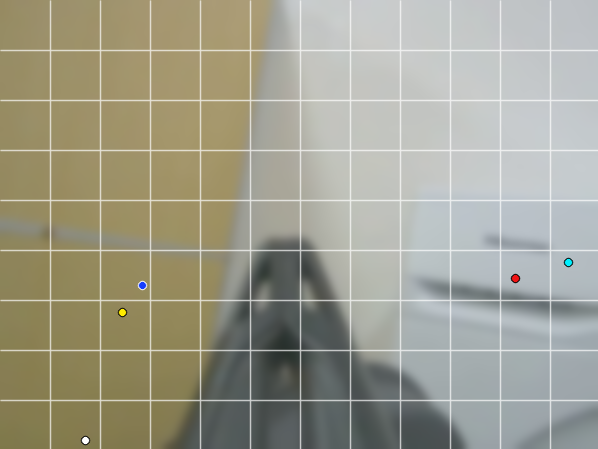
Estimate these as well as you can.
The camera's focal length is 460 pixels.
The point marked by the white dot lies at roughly 0.808 m from the camera.
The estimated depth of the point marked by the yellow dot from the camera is 0.875 m.
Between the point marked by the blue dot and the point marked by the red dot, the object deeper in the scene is the point marked by the blue dot.
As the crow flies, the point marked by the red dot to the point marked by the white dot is 0.778 m.
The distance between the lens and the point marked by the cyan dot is 0.436 m.
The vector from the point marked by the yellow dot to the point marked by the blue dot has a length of 0.073 m.
